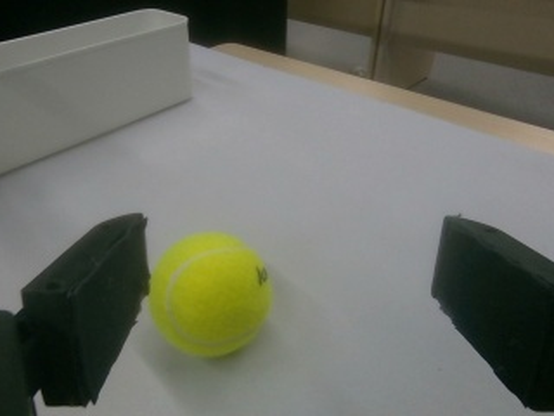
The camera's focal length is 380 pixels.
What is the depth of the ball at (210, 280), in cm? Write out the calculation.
True span ≈ 6.3 cm
Endpoints: (210, 233), (210, 356)
Span in the image = 356 − 233 = 123 px
Depth = focal length × true span / span in the image = 380 × 6.3 / 123 = 19.5 cm
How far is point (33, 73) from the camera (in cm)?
34.4
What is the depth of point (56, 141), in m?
0.39
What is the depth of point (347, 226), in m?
0.30
